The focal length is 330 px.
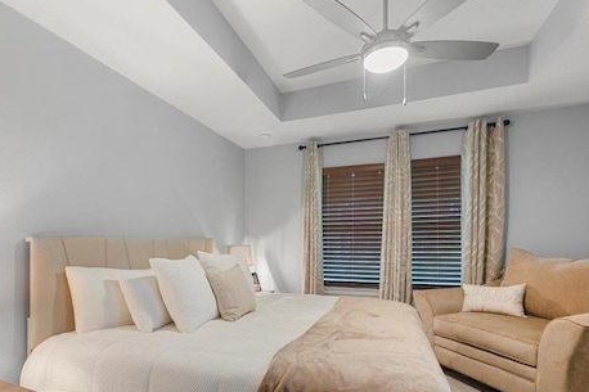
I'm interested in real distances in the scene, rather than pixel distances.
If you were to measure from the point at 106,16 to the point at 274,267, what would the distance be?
342cm

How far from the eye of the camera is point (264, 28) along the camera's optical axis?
2.73 m

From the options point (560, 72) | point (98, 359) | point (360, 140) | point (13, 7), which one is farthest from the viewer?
point (360, 140)

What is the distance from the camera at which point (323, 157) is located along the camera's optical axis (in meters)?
4.56

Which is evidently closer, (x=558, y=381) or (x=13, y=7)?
(x=13, y=7)

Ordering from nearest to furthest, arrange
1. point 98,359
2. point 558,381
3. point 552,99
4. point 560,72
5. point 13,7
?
1. point 98,359
2. point 13,7
3. point 558,381
4. point 560,72
5. point 552,99

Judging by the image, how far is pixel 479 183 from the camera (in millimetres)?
3868

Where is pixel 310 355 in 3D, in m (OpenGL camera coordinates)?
(0.06, -0.71, -1.43)

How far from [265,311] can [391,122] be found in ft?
8.91

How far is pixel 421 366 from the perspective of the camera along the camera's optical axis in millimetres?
1372

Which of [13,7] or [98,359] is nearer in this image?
[98,359]

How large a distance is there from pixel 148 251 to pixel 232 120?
1.80 m

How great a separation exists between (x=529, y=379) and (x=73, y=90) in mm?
3629

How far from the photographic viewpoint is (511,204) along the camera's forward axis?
3884 mm

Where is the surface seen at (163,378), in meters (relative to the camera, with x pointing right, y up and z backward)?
(-0.58, -0.80, -1.33)

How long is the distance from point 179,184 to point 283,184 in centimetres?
167

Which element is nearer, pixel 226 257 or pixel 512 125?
pixel 226 257

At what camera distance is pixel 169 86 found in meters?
2.85

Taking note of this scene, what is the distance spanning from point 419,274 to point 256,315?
2472 millimetres

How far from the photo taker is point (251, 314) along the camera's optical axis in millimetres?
2311

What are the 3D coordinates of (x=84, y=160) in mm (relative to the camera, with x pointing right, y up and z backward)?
(-1492, 252, -2202)

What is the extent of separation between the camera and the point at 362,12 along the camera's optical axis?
2661 mm

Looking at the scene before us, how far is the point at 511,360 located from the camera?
2.46 meters
